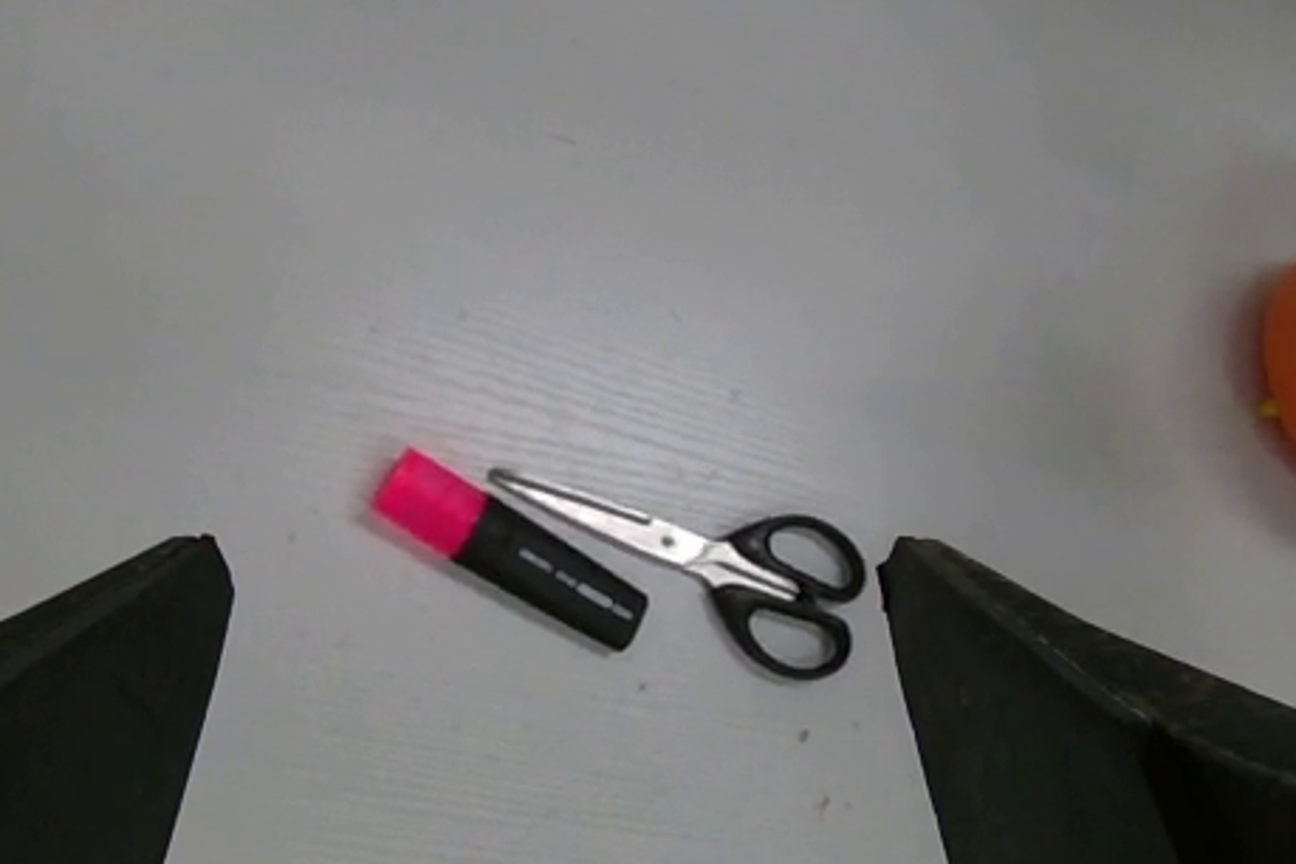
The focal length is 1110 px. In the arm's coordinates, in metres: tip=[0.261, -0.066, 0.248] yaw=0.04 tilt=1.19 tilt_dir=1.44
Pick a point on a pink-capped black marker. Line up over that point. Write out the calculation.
Pink-capped black marker: pixel (436, 506)
Going straight down, the gripper lands at: (309, 670)
Offset right in the picture ≈ 0.036 m
Offset up in the picture ≈ 0.054 m
Picture right, in the arm's axes = (cos(yaw), sin(yaw)) = (cos(0.04), sin(0.04)) = (0.999, 0.040)
Picture up, in the arm's axes = (-sin(yaw), cos(yaw)) = (-0.040, 0.999)
Move = offset right × picture right + offset up × picture up = 0.036 × (0.999, 0.040) + 0.054 × (-0.040, 0.999) = (0.034, 0.055) m
Target = tip + move = (0.261, -0.066) + (0.034, 0.055) = (0.295, -0.011) m
Distance to move = √(0.034² + 0.055²) = 0.065 m
Lined up before the move (within 0.02 m)? 0.065 ≥ 0.02, so no
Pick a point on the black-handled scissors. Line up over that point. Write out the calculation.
Black-handled scissors: pixel (749, 580)
Going straight down, the gripper lands at: (309, 670)
Offset right in the picture ≈ 0.164 m
Offset up in the picture ≈ 0.036 m
Picture right, in the arm's axes = (cos(yaw), sin(yaw)) = (cos(0.04), sin(0.04)) = (0.999, 0.040)
Picture up, in the arm's axes = (-sin(yaw), cos(yaw)) = (-0.040, 0.999)
Move = offset right × picture right + offset up × picture up = 0.164 × (0.999, 0.040) + 0.036 × (-0.040, 0.999) = (0.162, 0.043) m
Target = tip + move = (0.261, -0.066) + (0.162, 0.043) = (0.423, -0.023) m
Distance to move = √(0.162² + 0.043²) = 0.168 m
Lined up before the move (within 0.02 m)? 0.168 ≥ 0.02, so no
